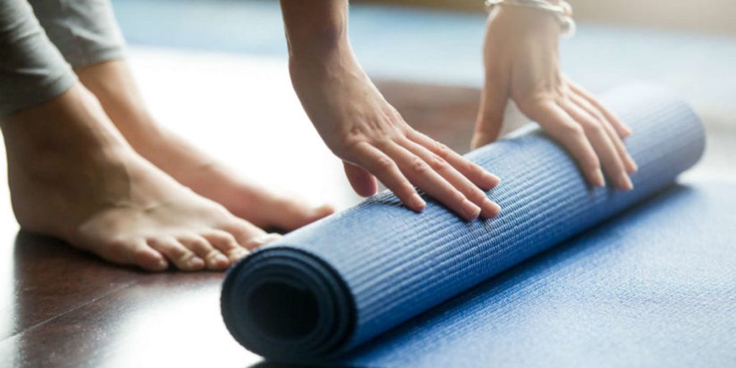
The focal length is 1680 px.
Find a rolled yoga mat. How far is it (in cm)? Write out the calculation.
Position in the image: (434, 243)
Edges: (232, 331), (699, 125)
Span in the image = sqrt((699 - 232)^2 + (331 - 125)^2) = 510 px
Real span ≈ 46.0 cm
Distance = focal length * real span / span in the image = 1680 * 46.0 / 510 = 151.5 cm
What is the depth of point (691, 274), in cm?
163.8
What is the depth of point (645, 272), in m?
1.65
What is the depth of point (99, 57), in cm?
189.6
